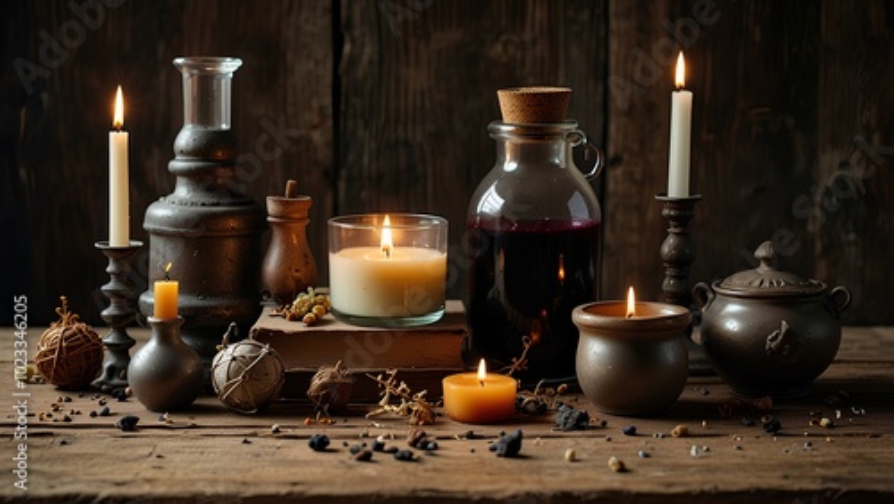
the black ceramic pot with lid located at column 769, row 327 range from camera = 148 cm
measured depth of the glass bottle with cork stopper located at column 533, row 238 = 151 cm
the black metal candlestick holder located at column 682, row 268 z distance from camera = 157 cm
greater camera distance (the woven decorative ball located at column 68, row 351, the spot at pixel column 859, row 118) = the spot at pixel column 859, row 118
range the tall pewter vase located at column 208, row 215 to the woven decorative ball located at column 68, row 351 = 15 cm
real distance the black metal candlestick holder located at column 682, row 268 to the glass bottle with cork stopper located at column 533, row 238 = 14 cm
